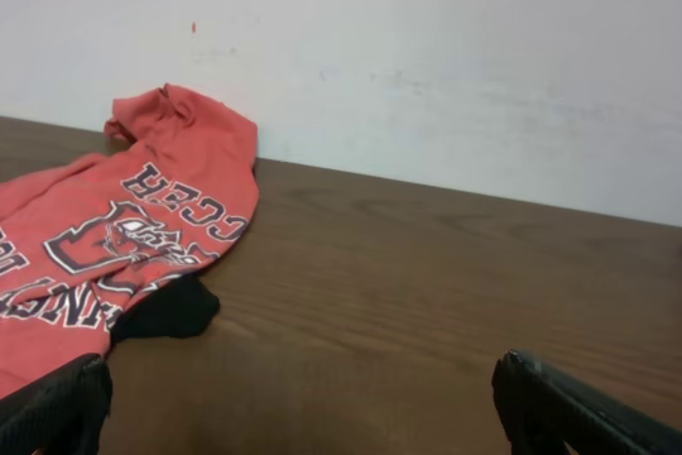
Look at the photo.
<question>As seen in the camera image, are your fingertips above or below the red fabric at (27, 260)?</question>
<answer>Below.</answer>
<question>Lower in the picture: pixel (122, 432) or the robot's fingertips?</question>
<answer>Pixel (122, 432).</answer>
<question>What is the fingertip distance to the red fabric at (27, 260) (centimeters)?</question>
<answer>30.1 centimeters.</answer>
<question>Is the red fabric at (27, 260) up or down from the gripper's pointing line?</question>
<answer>Down.</answer>
